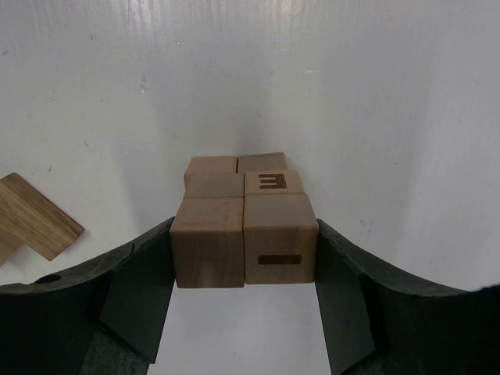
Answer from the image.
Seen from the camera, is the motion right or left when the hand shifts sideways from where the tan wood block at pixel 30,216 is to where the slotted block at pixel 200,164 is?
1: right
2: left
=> 1
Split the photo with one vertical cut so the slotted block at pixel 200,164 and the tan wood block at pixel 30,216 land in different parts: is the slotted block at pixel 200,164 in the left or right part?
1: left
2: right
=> 2
